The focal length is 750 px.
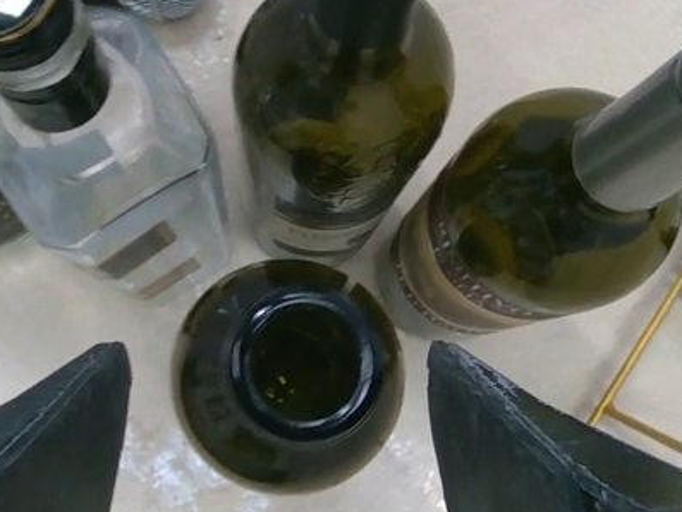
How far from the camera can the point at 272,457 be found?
0.683 ft

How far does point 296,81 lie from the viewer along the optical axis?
22.1 centimetres

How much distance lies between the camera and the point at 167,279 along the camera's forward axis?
1.150 ft

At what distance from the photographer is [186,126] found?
23.1cm

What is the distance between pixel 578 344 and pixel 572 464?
0.360 m

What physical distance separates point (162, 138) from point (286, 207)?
74 millimetres

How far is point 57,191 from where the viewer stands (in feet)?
0.700

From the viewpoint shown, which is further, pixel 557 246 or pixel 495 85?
pixel 495 85

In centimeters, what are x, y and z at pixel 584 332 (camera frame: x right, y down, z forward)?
(13.6, 4.3, 43.1)

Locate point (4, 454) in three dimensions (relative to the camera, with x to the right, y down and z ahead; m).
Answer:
(-0.040, 0.024, 0.086)

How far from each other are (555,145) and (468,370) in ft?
0.367

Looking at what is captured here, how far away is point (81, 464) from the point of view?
0.372ft

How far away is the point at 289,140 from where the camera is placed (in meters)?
0.233

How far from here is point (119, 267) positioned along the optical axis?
0.896 ft

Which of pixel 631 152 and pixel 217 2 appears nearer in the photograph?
pixel 631 152

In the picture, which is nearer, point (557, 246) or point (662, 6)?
point (557, 246)

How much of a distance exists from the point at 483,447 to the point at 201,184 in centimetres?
16.6
